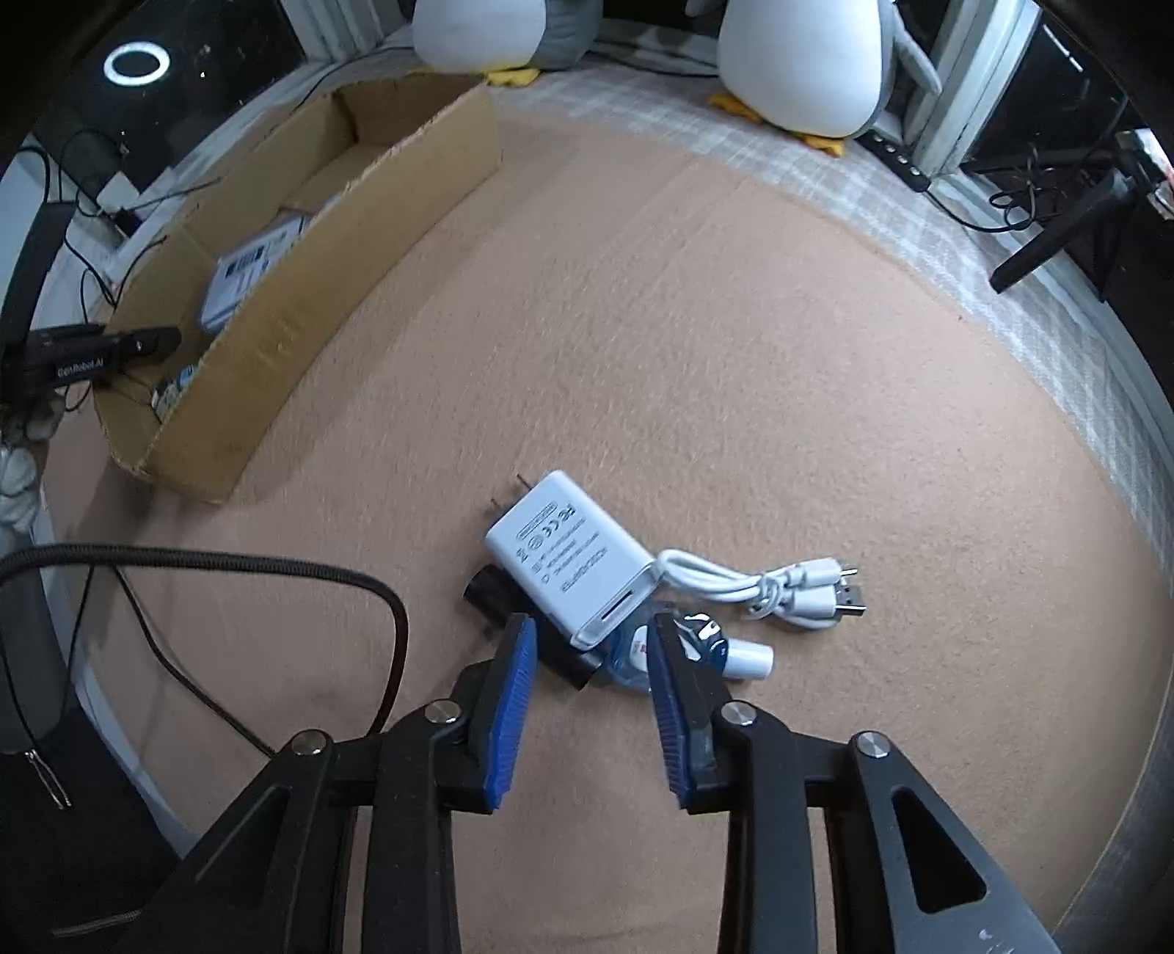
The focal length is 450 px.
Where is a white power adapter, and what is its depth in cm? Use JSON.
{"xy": [585, 571], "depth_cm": 13.1}
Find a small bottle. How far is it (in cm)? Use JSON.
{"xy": [735, 657], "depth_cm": 13.9}
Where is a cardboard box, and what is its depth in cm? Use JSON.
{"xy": [393, 153], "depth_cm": 13.9}
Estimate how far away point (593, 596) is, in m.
0.127
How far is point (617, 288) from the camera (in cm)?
18.7
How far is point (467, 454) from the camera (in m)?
0.174
